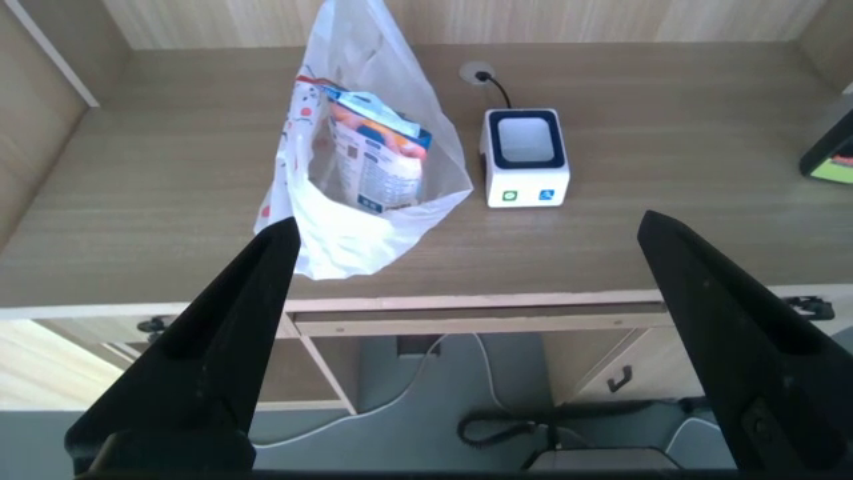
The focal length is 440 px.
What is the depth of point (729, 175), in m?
0.594
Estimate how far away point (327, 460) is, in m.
1.062
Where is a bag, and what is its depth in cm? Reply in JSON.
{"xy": [360, 55], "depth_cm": 59.6}
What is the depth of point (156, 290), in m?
0.493
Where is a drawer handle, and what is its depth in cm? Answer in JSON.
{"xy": [615, 386], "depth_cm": 86.4}
